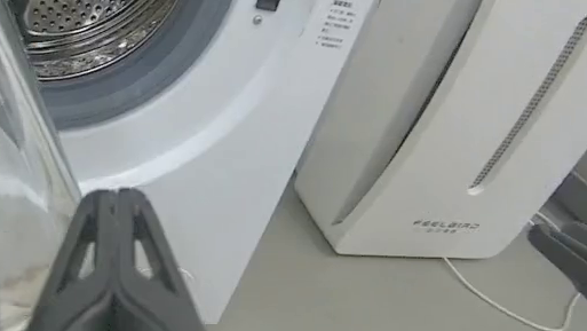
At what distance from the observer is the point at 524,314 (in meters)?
1.18

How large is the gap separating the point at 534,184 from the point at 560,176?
46 mm

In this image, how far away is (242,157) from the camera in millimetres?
625

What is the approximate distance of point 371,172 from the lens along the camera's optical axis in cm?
103.4

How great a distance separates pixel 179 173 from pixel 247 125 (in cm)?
9.0

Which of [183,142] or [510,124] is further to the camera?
[510,124]

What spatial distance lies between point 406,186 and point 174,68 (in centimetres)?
57.2

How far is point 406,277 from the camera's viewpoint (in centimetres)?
112.9

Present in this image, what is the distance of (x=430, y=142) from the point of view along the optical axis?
0.96m

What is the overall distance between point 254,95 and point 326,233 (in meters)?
0.56

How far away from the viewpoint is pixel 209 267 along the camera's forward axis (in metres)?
0.72

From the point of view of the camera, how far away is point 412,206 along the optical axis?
106.2 cm

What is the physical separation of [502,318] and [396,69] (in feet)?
1.66

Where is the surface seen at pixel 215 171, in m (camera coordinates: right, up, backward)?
(-0.086, -0.007, -0.623)

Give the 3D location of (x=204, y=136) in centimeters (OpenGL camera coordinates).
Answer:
(-9.5, 3.0, -59.8)

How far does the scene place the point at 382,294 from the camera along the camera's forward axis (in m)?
1.06

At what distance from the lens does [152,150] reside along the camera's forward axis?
0.59m

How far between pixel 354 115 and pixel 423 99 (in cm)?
14.4

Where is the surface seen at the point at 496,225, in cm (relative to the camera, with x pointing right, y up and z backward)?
(36.0, -11.2, -117.7)
